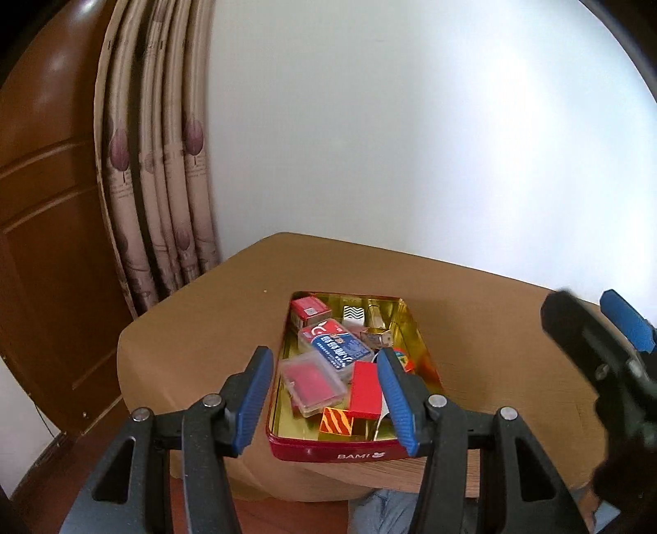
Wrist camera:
Q: If you measured straight from pixel (509, 181) to pixel (240, 336) with a ruler, what would you get?
A: Pixel (509, 181) and pixel (240, 336) are 705 mm apart.
Q: Find the distance between pixel (124, 216) and pixel (157, 116).
A: A straight line from pixel (124, 216) to pixel (157, 116) would be 340 mm long.
Q: Can you tell how far pixel (360, 171) is from the camera?
A: From the lens, pixel (360, 171) is about 634 mm away.
